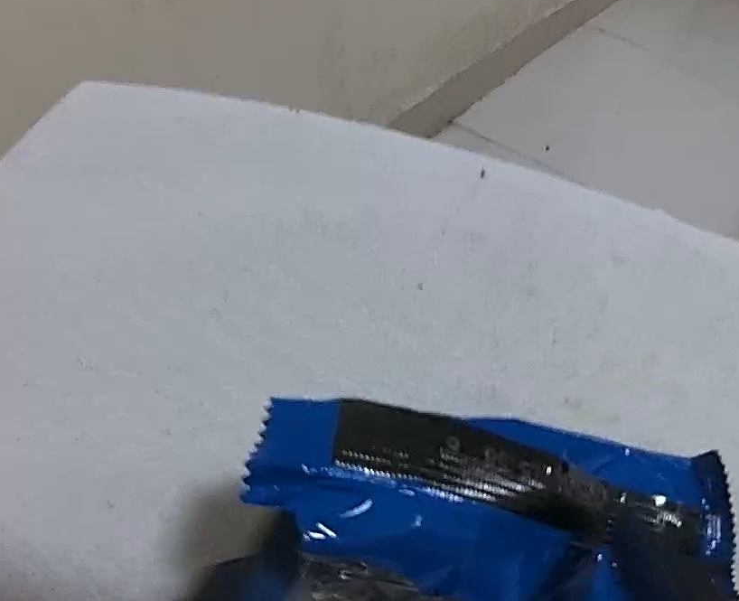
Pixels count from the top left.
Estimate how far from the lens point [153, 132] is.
roughly 0.251 metres
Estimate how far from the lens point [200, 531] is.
roughly 0.144 metres
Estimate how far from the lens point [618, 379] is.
roughly 0.160 metres
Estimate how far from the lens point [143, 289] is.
roughly 0.195 metres
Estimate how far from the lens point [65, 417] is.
roughly 0.168 metres
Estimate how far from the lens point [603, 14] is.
roughly 1.238 metres
